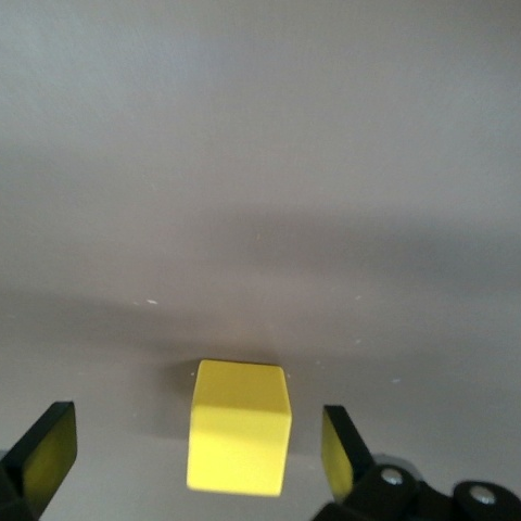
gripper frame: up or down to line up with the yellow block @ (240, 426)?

Shift down.

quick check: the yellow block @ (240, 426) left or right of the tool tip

Right, judging by the image.

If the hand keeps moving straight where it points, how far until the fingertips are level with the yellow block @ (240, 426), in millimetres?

36 mm forward.

